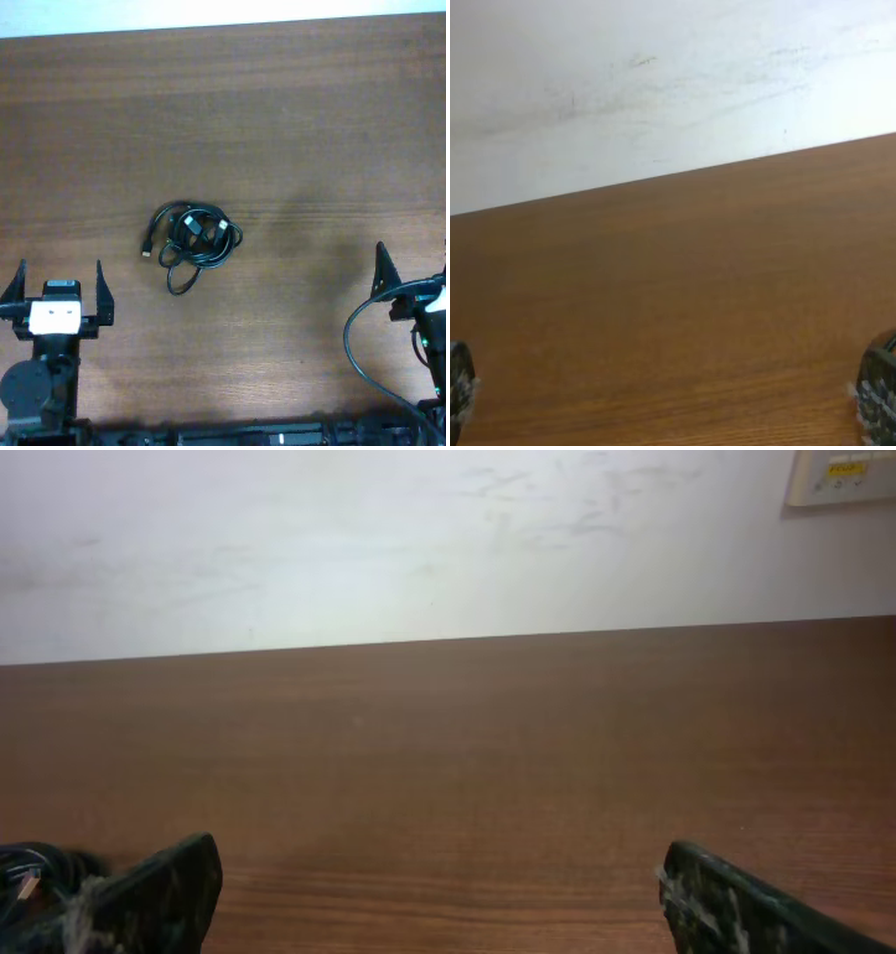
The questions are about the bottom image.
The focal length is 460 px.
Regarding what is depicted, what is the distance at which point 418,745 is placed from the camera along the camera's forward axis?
42.4 centimetres

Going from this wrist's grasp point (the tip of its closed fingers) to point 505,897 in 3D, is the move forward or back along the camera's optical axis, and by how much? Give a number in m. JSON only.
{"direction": "forward", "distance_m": 0.182}

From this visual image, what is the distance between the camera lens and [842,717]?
1.300ft

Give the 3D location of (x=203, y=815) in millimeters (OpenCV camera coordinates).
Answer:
(-196, 95, 368)

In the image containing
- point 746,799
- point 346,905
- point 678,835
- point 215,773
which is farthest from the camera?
point 215,773

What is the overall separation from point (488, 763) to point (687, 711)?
200 mm

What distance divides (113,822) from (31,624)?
508 millimetres

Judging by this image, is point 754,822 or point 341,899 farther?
point 754,822

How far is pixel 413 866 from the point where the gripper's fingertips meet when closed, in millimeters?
223

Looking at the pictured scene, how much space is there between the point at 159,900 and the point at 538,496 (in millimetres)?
553

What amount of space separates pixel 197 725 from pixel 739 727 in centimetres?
53.9

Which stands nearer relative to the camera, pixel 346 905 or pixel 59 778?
pixel 346 905

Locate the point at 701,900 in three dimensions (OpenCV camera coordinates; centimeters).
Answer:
(4.7, 3.6, 8.2)

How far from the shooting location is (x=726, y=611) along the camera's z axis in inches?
22.74

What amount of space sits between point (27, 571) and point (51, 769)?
368 millimetres

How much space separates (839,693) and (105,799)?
0.685 m

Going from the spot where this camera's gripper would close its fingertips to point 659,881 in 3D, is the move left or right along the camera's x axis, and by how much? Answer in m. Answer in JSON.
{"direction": "right", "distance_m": 0.131}

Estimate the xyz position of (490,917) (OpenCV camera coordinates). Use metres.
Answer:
(0.027, 0.128, 0.267)

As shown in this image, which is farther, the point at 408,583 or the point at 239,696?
the point at 408,583

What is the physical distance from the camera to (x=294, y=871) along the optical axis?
1.018 ft

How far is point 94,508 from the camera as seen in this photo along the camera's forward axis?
0.582 meters

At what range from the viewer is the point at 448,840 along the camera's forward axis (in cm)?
32.1

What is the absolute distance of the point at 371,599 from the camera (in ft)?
2.006

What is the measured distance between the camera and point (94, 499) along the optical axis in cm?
57.7

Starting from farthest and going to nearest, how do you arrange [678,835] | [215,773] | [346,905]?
[215,773], [678,835], [346,905]

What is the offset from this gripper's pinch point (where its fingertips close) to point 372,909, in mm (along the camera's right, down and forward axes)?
(-44, 94, 185)

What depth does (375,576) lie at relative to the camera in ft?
1.953
